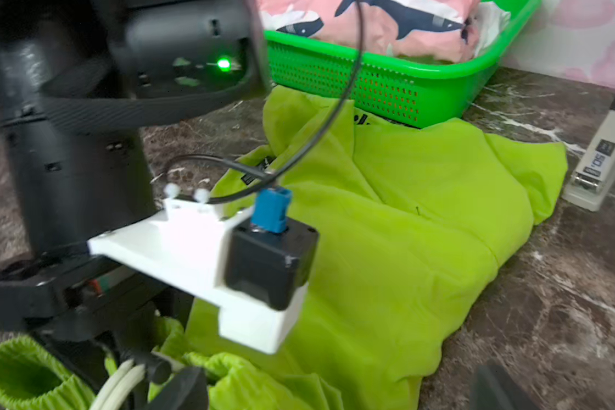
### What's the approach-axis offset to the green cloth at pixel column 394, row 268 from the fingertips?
Approx. 14.6 centimeters

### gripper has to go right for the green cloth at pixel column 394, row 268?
Yes

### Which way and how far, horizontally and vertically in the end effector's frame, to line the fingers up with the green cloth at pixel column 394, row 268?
Right: 4.1 centimeters, then down: 8.4 centimeters

